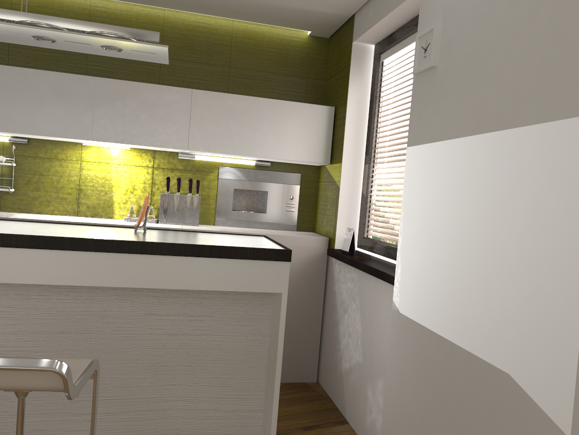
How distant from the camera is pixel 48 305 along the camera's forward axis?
2.22 meters

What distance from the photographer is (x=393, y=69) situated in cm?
1177

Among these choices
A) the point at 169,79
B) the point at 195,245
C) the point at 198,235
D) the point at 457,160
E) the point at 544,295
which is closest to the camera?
the point at 544,295

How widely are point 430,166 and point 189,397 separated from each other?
1.54 m

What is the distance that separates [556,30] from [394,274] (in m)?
1.39

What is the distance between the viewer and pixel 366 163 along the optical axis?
11.6 ft

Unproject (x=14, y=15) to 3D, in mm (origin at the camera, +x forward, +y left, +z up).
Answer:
(2185, 1199, 881)

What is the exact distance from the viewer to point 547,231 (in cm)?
143

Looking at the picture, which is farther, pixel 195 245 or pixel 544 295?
pixel 195 245

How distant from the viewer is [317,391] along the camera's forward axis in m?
3.58

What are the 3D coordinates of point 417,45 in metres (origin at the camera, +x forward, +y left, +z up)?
(2.25, -0.58, 0.77)

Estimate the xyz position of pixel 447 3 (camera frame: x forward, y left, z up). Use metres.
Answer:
(2.07, -0.65, 0.88)

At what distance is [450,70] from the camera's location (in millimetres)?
2008

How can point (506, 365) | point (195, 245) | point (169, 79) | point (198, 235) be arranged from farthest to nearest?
point (169, 79), point (198, 235), point (195, 245), point (506, 365)

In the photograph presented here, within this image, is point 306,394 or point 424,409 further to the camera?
point 306,394

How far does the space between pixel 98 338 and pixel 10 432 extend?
546 millimetres

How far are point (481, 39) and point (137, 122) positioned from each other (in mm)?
2404

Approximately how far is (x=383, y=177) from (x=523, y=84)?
1.78 meters

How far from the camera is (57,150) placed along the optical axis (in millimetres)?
3672

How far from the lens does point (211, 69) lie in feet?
12.7

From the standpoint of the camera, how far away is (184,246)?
6.98 feet

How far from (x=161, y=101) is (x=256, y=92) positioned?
0.81 m
